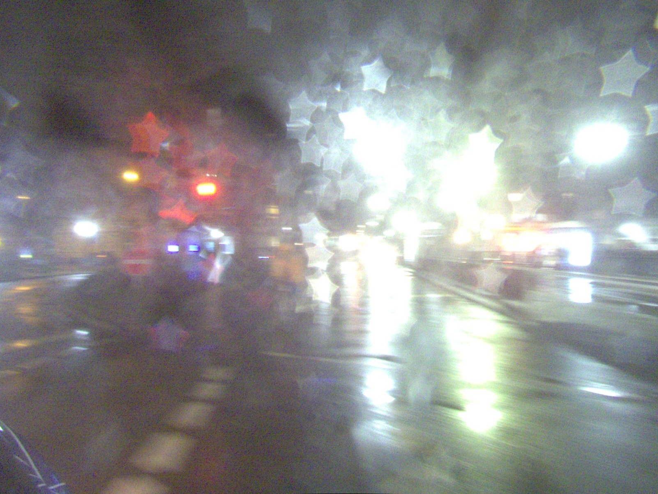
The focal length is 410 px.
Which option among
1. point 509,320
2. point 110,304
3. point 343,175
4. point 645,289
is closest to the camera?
point 509,320

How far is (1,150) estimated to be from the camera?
6940cm

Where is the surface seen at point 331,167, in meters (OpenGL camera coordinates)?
(0.26, 6.95, -36.96)

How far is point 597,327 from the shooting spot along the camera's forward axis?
23.1 ft

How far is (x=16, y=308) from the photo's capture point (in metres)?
12.1

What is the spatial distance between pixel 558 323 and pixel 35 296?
17.1m

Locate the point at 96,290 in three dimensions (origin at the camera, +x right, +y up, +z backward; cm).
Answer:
(-551, -101, -1004)

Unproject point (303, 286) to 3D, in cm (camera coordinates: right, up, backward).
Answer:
(-51, -79, -845)

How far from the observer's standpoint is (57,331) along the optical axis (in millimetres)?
8174

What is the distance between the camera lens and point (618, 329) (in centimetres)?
678

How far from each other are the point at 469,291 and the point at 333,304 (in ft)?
14.2

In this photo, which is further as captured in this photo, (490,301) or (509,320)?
(490,301)

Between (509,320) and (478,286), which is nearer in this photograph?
(509,320)

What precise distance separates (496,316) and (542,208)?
54.2 m

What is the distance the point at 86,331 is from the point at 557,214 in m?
58.8

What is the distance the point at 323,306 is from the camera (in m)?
11.3

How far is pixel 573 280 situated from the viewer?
65.2 feet

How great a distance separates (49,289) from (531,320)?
19.2 m

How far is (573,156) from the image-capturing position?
50636 mm

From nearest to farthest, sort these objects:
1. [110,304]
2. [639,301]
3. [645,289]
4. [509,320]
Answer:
1. [509,320]
2. [110,304]
3. [639,301]
4. [645,289]

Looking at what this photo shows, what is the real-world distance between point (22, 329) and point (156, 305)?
2443 millimetres

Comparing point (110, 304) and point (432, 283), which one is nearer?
point (110, 304)

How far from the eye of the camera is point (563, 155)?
48789 millimetres
